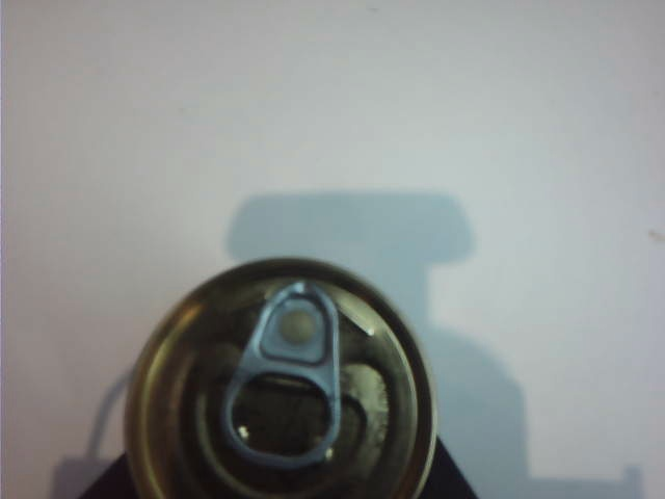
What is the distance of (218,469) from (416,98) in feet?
0.45

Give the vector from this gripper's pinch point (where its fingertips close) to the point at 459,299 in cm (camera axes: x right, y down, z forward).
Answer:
(4.9, -2.0, 6.0)

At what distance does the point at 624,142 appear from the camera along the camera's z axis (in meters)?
0.16

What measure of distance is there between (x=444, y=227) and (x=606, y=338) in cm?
6.1

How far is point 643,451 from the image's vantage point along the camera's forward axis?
0.14 m

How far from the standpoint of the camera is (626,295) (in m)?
0.15

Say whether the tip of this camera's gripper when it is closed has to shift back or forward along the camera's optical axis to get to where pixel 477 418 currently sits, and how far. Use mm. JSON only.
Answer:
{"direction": "forward", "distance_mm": 52}

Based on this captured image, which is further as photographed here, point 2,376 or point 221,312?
point 2,376

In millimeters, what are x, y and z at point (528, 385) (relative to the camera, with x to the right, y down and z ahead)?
(59, 43, 148)

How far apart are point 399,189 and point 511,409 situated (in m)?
0.08

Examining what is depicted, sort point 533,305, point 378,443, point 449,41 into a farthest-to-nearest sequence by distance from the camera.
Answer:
point 449,41 > point 533,305 > point 378,443

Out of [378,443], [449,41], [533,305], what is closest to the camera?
[378,443]

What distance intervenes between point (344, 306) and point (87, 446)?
0.399 feet

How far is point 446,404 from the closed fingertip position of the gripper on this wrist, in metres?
0.07

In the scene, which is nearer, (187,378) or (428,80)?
(187,378)

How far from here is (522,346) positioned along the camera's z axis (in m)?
0.15

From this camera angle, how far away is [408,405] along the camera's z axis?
0.271ft

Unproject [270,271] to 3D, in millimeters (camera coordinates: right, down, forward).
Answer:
(-13, 5, 89)

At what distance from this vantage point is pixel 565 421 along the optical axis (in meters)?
0.14

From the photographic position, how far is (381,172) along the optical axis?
167 millimetres

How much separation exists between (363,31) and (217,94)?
6.0 centimetres

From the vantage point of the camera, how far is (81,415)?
15.9 centimetres

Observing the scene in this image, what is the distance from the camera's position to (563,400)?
0.15 metres

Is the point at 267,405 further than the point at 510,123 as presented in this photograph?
No

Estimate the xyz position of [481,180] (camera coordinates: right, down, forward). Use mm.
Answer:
(49, -23, 163)

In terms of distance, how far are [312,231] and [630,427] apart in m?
0.12

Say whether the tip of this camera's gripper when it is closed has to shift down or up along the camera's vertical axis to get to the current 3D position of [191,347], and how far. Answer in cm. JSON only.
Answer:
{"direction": "up", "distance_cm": 1.9}
